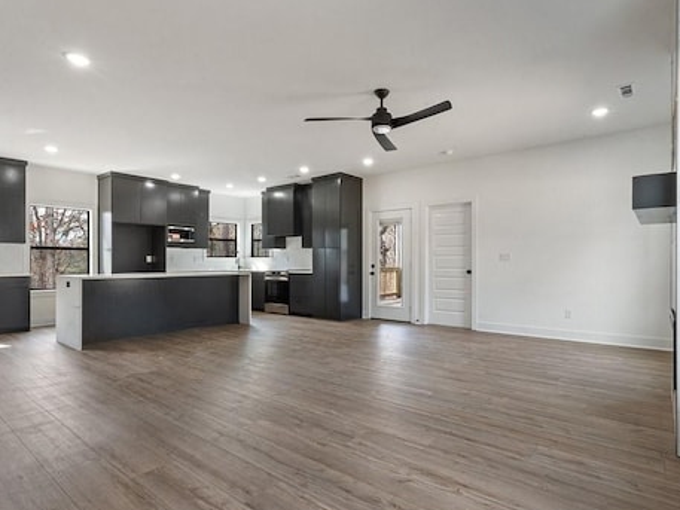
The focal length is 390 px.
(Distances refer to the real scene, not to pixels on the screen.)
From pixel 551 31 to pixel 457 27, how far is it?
2.23ft

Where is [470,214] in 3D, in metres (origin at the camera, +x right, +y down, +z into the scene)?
(2.12, -0.65, 6.13)

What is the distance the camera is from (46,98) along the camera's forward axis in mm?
4050

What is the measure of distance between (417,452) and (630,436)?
4.59 ft

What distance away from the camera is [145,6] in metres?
2.56

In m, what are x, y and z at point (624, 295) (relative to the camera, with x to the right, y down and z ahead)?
(3.58, 0.50, 4.65)

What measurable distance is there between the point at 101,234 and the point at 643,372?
8491 millimetres

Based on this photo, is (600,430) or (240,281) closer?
(600,430)

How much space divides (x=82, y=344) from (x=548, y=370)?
5.41m

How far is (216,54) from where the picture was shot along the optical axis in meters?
3.10

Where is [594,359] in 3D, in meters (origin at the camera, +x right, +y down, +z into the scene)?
(2.82, 1.15, 4.12)

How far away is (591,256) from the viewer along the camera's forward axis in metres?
4.90

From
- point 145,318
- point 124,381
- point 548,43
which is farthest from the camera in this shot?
point 145,318

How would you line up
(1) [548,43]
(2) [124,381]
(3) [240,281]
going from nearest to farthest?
(1) [548,43], (2) [124,381], (3) [240,281]

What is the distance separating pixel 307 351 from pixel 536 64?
3.75 metres

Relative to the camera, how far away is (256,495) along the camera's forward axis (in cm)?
192

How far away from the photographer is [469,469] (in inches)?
81.2

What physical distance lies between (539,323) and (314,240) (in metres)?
4.21

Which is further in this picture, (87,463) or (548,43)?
(548,43)

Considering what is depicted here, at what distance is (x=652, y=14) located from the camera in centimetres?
242

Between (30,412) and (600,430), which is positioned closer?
(600,430)

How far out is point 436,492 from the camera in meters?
1.88

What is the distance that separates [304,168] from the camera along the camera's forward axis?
6938 millimetres
